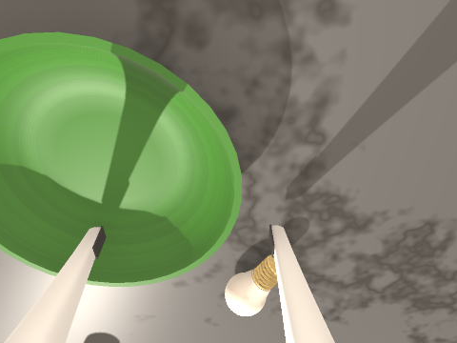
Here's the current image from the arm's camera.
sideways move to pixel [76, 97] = Left: 1.6 in.
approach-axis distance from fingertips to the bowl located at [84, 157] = 0.3 in.
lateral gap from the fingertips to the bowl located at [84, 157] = Left: 1.7 in.
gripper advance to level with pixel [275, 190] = 0.4 in.
